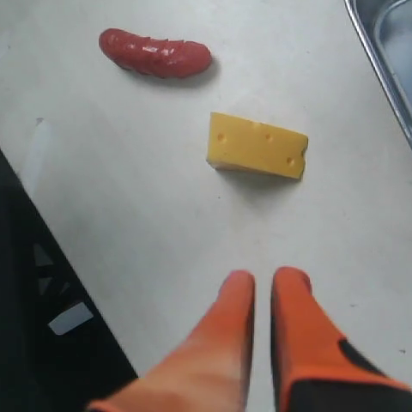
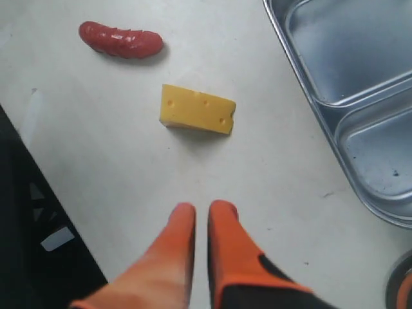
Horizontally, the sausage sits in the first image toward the left.
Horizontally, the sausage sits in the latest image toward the left.
